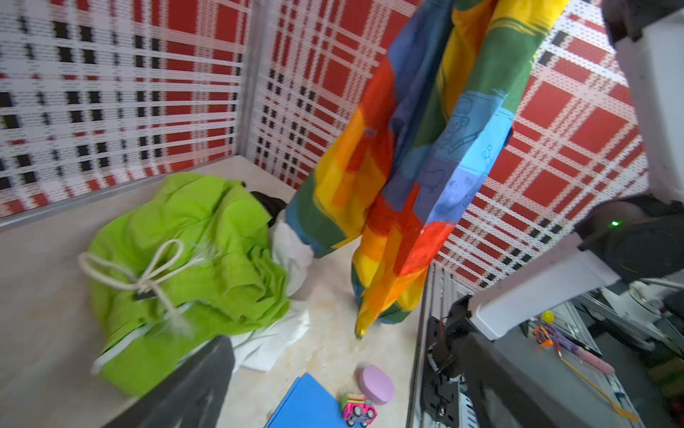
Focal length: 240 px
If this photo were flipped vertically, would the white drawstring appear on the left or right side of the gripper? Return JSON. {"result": "left"}
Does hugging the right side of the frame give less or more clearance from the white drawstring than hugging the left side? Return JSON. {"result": "more"}
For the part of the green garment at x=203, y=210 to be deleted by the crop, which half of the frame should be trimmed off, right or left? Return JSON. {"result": "left"}
